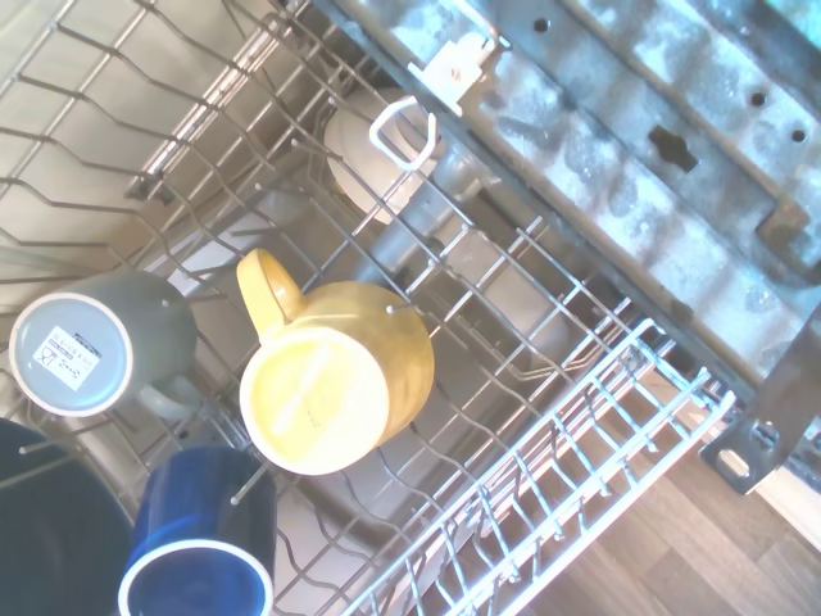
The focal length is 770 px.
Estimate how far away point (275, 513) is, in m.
0.493
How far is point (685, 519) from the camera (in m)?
1.090
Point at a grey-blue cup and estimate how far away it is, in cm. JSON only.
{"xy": [104, 340], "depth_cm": 45.5}
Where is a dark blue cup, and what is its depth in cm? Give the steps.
Position in the image: (200, 561)
Edges: (135, 531), (273, 531)
Size in pixels = 273 - 135 = 138 px
True size ≈ 7.9 cm
Distance from the camera = focal length · true size / size in pixels = 770 · 7.9 / 138 = 44.1 cm
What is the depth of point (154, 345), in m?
0.476
